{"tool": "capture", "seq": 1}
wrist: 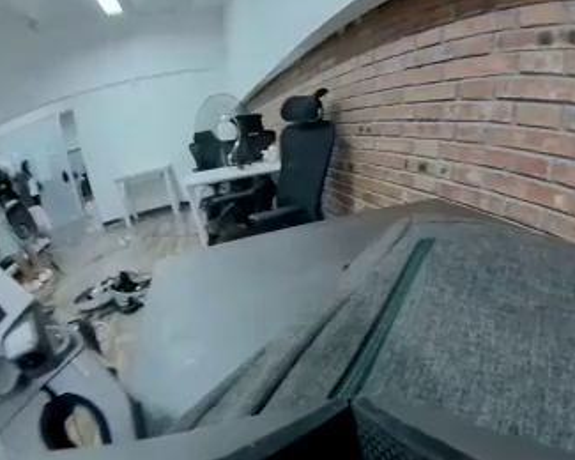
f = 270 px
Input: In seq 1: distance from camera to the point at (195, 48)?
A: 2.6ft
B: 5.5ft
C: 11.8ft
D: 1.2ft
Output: C
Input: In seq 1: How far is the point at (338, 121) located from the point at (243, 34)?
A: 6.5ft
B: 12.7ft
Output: A
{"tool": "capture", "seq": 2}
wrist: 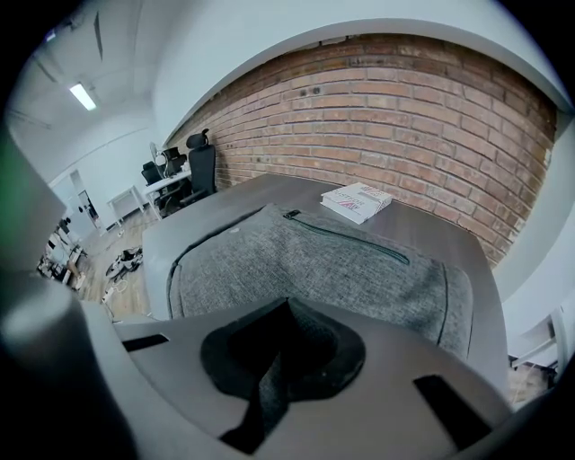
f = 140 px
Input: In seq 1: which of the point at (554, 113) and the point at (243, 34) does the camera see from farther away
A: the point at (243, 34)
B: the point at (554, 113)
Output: A
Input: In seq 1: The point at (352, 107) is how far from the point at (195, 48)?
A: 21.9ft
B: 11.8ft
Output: B
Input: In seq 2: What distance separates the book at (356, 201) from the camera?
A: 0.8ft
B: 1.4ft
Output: B
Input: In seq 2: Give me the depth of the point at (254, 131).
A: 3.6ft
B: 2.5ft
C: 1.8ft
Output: B
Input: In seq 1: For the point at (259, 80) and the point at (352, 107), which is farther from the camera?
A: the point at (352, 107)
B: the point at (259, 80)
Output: B
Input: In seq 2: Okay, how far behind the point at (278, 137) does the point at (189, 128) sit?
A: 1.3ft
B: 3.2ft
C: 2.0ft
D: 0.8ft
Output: C
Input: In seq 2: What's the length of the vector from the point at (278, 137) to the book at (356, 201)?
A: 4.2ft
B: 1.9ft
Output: B
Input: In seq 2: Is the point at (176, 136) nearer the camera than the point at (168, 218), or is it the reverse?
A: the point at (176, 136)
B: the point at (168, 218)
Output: B
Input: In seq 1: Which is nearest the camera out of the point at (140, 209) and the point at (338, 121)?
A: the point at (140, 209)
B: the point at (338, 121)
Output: B
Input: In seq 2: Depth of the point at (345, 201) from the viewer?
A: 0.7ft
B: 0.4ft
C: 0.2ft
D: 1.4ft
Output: D
